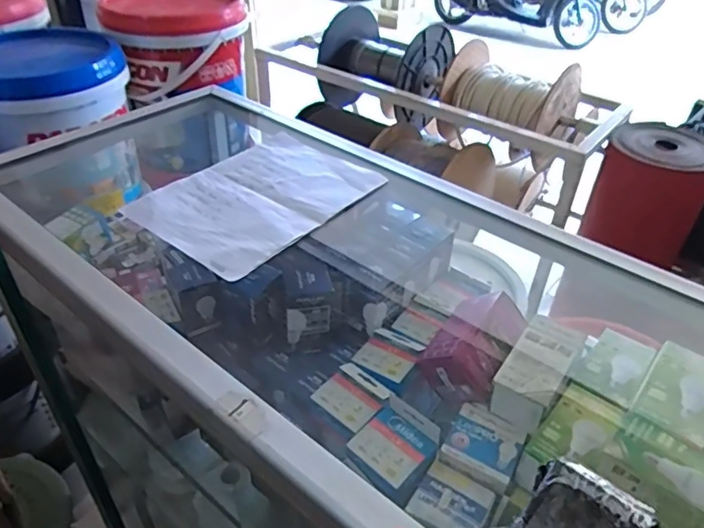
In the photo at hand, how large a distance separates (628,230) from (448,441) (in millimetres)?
1116

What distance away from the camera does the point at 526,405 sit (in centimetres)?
54.9

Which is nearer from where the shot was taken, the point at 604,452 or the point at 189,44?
the point at 604,452

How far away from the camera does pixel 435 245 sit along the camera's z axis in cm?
68.3

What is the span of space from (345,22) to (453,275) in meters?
1.199

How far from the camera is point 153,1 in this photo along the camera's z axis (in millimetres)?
1320

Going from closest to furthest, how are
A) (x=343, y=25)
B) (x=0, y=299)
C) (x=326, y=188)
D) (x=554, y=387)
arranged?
(x=554, y=387), (x=326, y=188), (x=0, y=299), (x=343, y=25)

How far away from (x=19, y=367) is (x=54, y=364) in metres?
0.060

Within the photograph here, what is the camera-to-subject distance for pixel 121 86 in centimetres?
106.0

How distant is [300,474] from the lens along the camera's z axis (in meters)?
0.362

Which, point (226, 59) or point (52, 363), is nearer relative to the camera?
point (52, 363)

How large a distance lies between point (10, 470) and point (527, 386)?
1042mm

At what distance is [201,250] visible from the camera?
1.801 feet

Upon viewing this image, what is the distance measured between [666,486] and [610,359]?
15.7 cm

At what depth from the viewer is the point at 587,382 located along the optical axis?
21.99 inches

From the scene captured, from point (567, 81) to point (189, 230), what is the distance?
112.2cm

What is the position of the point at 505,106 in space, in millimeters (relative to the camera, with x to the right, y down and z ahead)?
(399, -409, 1443)

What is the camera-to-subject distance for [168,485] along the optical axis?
2.821 feet

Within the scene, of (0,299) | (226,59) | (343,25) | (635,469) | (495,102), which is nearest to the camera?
(635,469)

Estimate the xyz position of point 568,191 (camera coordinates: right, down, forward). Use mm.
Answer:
(513, -173, 1319)

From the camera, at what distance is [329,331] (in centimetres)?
64.5

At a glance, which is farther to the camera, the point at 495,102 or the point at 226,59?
the point at 495,102

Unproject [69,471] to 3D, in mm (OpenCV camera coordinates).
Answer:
(-717, 527, 1411)
